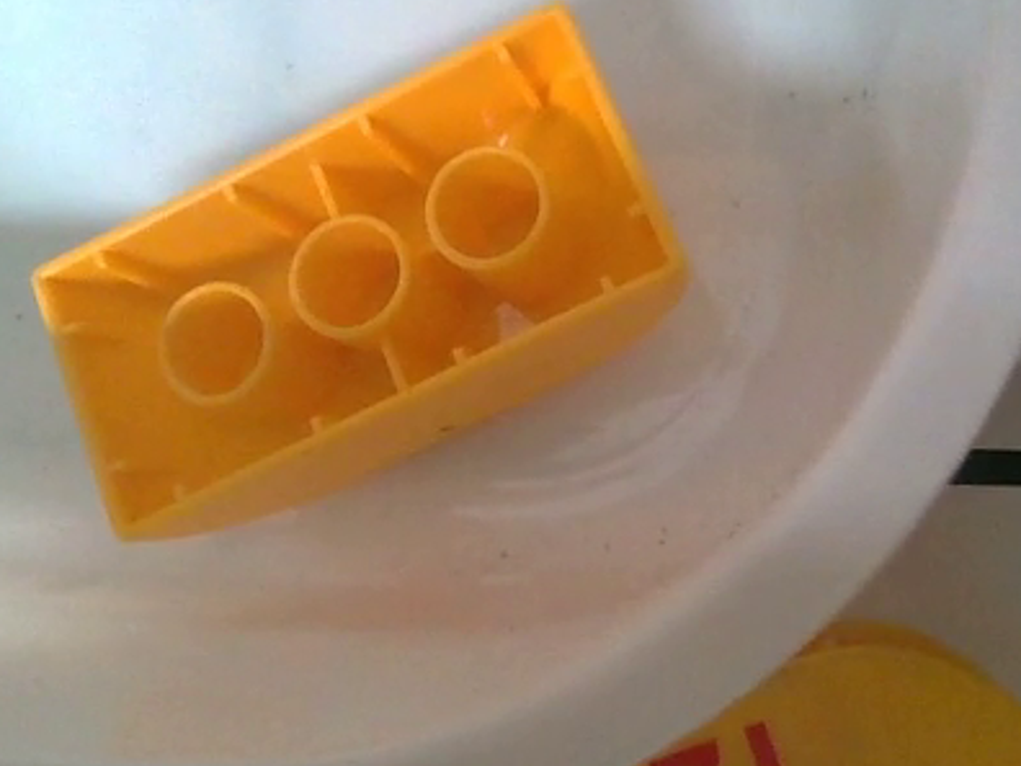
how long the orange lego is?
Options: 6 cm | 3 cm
6 cm
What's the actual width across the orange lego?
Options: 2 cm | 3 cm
3 cm
